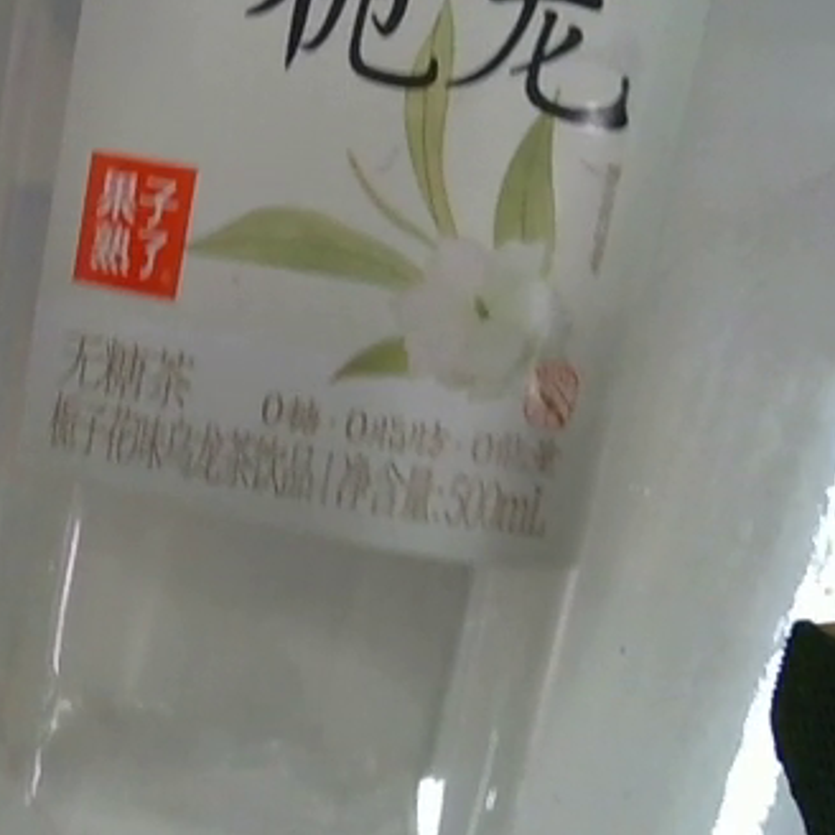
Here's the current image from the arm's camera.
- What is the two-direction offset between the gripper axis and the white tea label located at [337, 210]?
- To face the white tea label located at [337, 210] head-on, the hand should translate 0.4 centimeters to the right and 3.9 centimeters up.
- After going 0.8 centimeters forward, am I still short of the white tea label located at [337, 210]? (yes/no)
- Yes.
